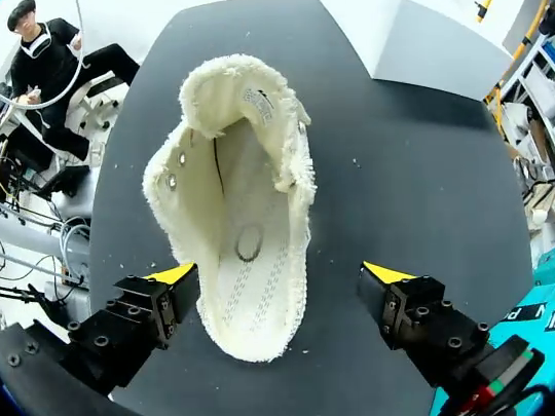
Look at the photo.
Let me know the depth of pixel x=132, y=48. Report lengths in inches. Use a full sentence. The depth of pixel x=132, y=48 is 40.7 in.
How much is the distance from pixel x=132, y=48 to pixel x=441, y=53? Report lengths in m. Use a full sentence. distance from pixel x=132, y=48 to pixel x=441, y=53 is roughly 1.883 m
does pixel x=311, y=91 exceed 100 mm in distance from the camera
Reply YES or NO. YES.
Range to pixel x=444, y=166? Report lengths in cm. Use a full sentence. The depth of pixel x=444, y=166 is 21.2 cm.
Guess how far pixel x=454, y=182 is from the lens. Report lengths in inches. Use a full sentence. Pixel x=454, y=182 sits 8.1 in from the camera.
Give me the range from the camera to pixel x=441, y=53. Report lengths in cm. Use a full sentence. Pixel x=441, y=53 has a depth from the camera of 18.1 cm.
